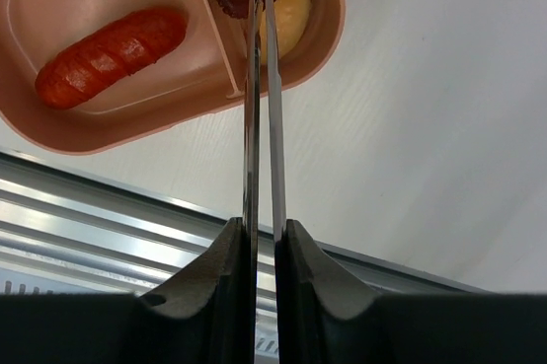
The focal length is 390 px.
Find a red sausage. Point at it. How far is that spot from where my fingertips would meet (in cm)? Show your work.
Where the fingertips would meet: pixel (264, 228), depth ≈ 14.9 cm
Red sausage: pixel (130, 44), depth ≈ 19.6 cm
Forward = object depth - fingertip depth = 19.6 - 14.9 = 4.7 cm
Right of the fingertips ≈ -6.9 cm
Down from the fingertips ≈ -8.7 cm
Distance = sqrt(forward^2 + right^2 + down^2) = sqrt(4.7^2 + (-6.9)^2 + (-8.7)^2) = 12.1 cm
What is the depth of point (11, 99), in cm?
20.8
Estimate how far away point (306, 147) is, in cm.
27.3
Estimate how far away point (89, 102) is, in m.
0.23
